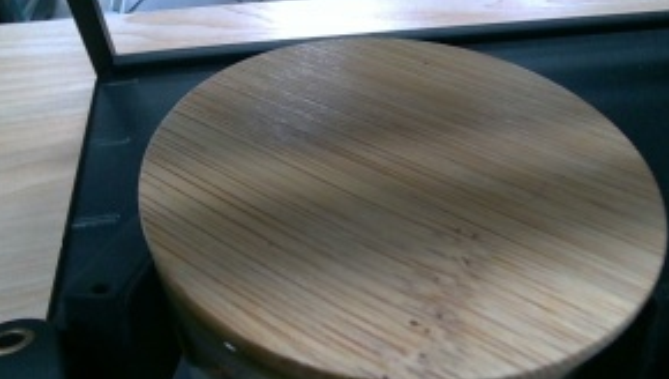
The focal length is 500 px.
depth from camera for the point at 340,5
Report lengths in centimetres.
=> roughly 28.5cm
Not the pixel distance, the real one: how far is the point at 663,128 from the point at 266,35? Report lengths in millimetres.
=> roughly 187mm
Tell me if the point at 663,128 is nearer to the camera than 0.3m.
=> yes
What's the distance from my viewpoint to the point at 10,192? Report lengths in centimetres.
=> roughly 19.0cm
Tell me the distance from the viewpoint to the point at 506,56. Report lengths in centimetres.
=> roughly 24.0cm
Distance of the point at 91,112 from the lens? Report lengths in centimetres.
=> roughly 20.6cm
